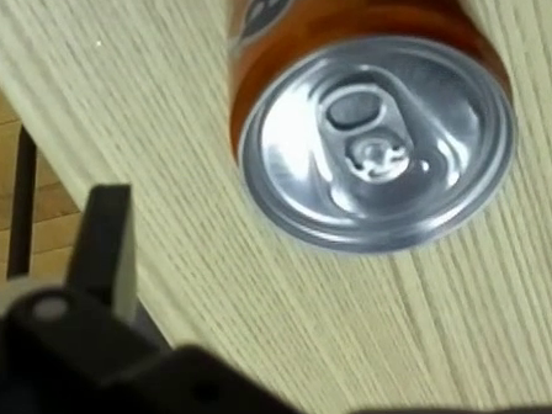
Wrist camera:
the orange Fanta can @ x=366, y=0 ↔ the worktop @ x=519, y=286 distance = 0.217 metres.
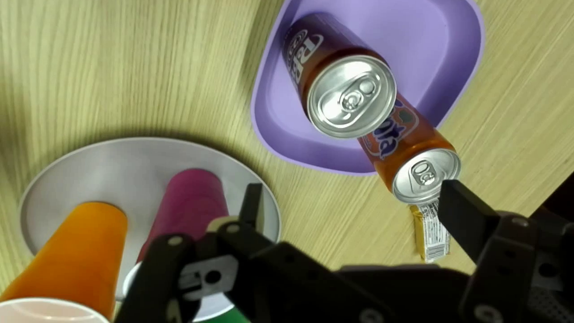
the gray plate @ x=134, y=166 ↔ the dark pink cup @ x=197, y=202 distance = 0.084 metres.
